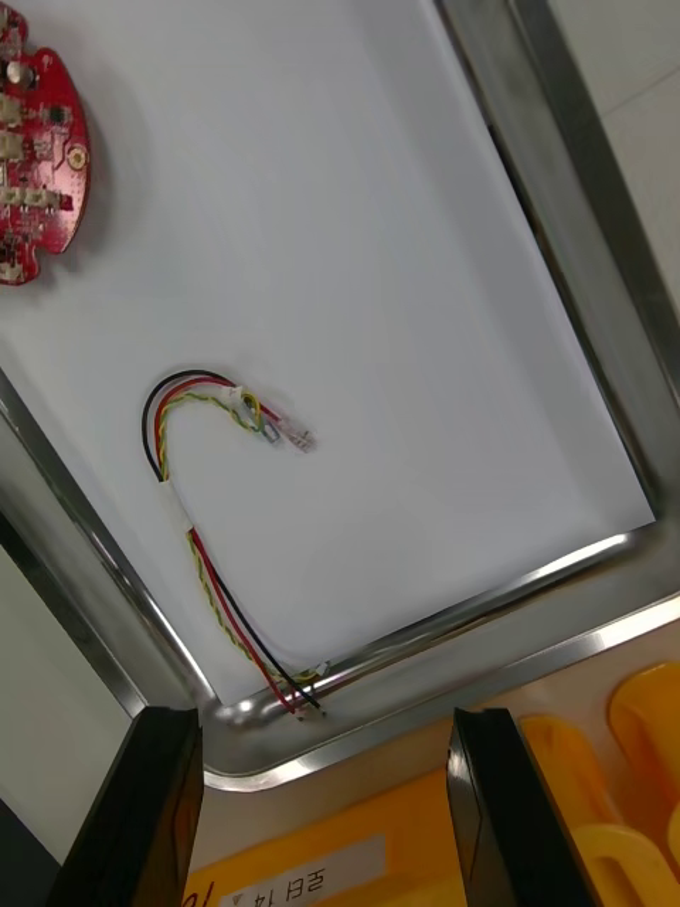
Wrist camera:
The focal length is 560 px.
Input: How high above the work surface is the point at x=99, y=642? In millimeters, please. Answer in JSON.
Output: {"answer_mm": 34}
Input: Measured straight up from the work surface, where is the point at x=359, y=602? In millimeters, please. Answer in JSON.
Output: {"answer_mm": 0}
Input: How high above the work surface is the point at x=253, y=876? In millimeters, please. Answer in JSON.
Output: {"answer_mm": 20}
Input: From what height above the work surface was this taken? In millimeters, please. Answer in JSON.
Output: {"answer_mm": 226}
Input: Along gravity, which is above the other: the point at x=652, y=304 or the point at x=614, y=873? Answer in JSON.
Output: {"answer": "point at x=614, y=873"}
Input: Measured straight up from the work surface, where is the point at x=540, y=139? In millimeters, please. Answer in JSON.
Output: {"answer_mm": 19}
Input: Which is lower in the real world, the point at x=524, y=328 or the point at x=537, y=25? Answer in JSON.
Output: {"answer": "point at x=524, y=328"}
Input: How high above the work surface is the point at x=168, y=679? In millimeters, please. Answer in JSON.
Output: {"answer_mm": 20}
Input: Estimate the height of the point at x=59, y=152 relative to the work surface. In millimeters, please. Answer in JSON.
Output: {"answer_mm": 17}
